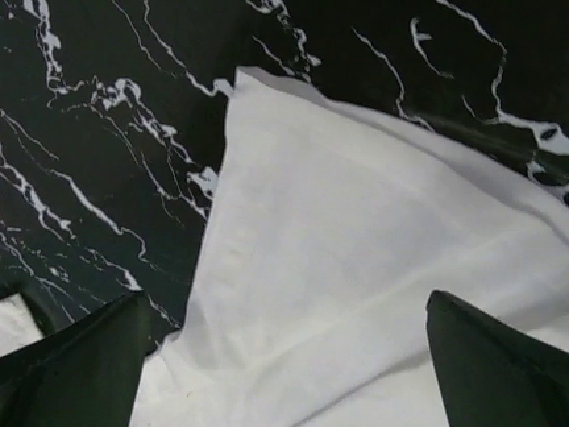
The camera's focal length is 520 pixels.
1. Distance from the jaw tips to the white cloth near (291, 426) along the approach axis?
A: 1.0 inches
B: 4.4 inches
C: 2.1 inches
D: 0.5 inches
C: 2.1 inches
